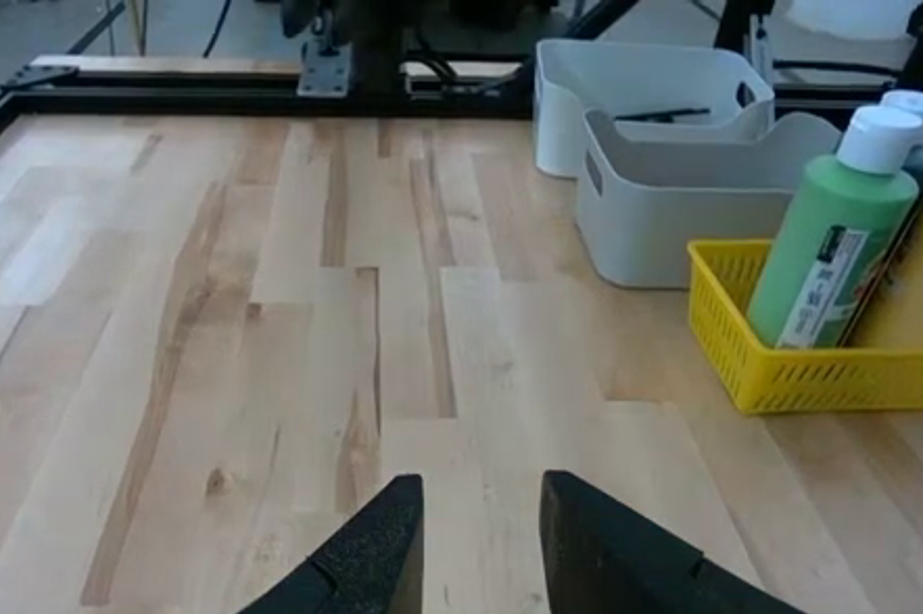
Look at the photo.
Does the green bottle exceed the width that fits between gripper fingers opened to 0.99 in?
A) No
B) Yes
B
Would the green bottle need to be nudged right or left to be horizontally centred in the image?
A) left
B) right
A
